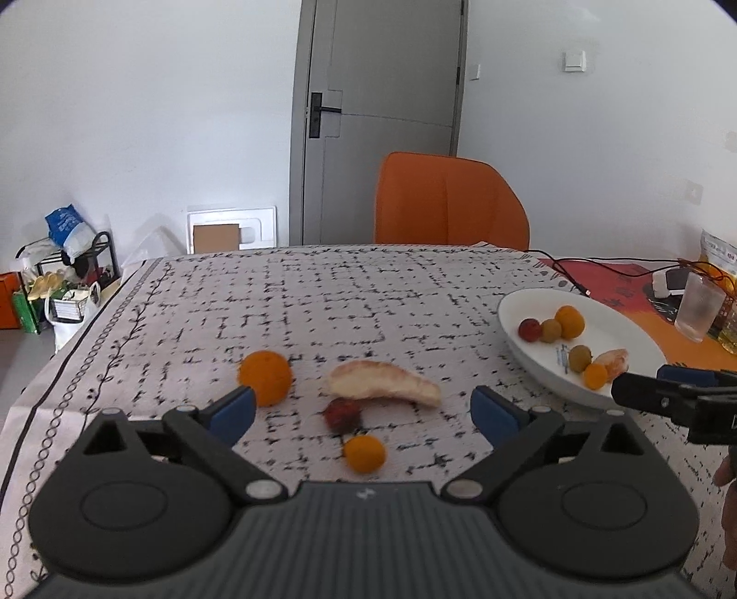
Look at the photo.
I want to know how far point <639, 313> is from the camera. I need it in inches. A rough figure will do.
Approximately 18 in.
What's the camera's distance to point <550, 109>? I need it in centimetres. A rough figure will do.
Approximately 100 cm.
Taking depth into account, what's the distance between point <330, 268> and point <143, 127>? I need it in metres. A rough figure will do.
Approximately 1.55 m.
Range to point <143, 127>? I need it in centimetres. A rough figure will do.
Approximately 126 cm.
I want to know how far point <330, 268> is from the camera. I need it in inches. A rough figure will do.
Approximately 18 in.
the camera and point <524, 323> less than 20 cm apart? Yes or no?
No.
